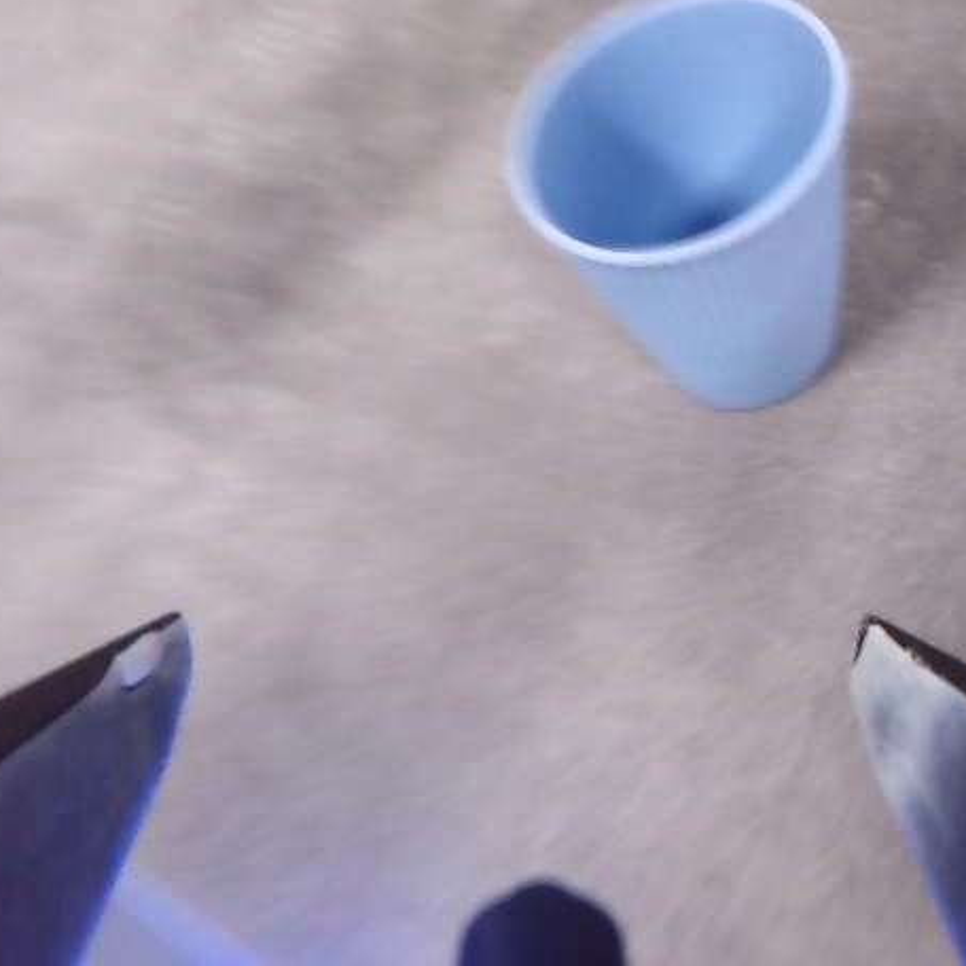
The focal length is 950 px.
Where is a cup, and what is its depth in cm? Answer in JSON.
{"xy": [691, 185], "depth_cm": 29.8}
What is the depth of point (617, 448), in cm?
32.2
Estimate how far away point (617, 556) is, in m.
0.30
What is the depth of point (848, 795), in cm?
25.2
